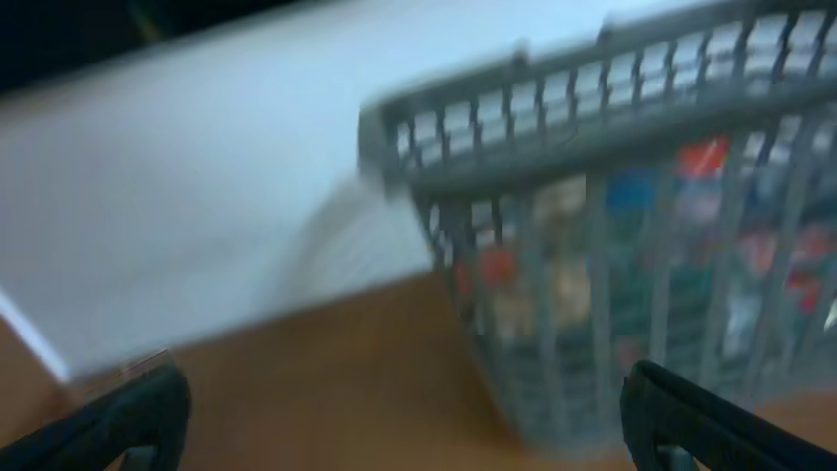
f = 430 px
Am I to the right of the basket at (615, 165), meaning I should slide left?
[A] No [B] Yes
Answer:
[A] No
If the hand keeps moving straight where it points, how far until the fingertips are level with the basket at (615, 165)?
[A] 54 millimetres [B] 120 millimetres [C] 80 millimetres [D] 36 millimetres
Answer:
[B] 120 millimetres
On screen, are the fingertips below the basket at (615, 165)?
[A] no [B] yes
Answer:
[B] yes
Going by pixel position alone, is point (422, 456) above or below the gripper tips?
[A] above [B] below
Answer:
[B] below
